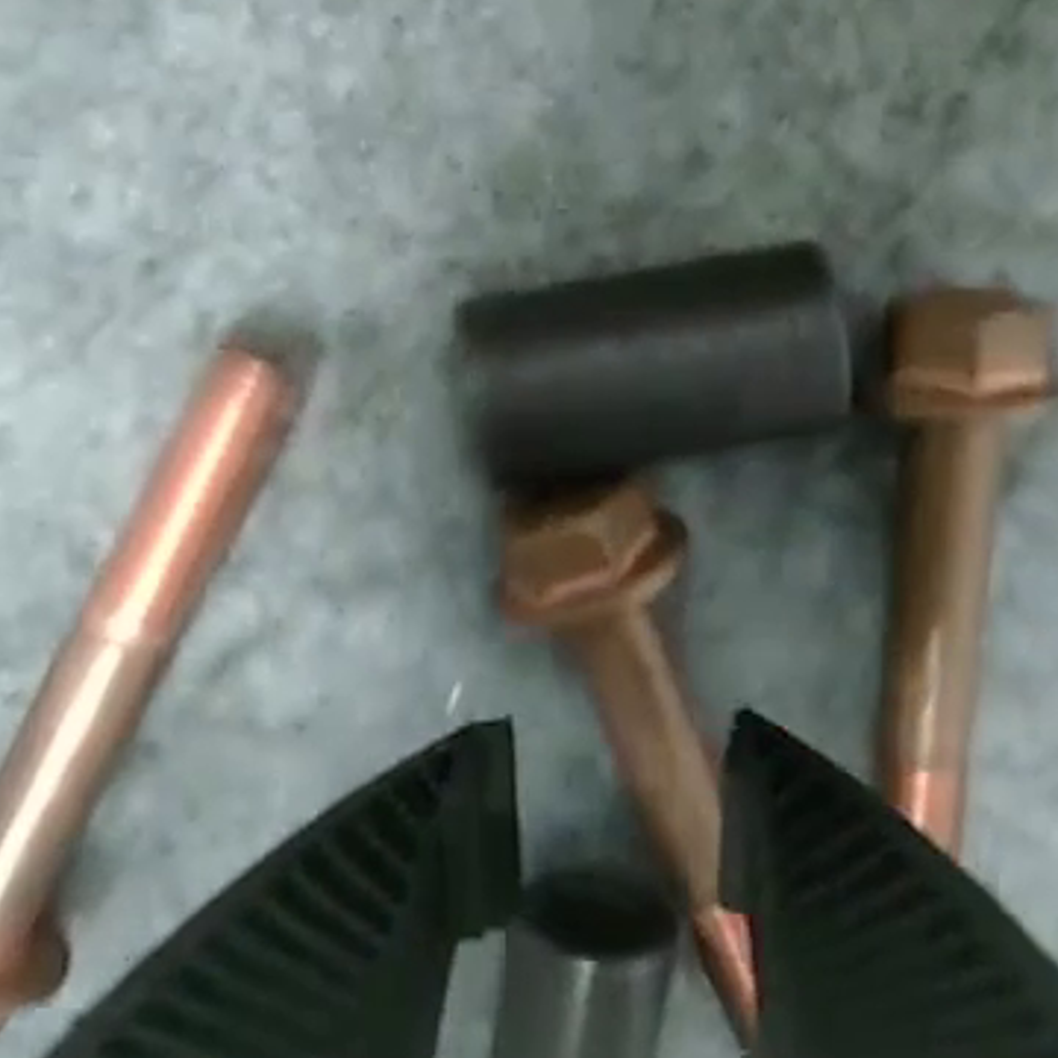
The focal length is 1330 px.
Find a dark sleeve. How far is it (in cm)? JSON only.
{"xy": [577, 1024], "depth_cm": 12.9}
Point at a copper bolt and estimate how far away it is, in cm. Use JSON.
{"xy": [645, 686], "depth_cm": 12.6}
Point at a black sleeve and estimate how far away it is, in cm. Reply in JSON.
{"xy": [659, 362], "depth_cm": 11.4}
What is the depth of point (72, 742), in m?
0.129
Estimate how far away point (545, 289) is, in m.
0.118
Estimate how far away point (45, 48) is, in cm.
11.7
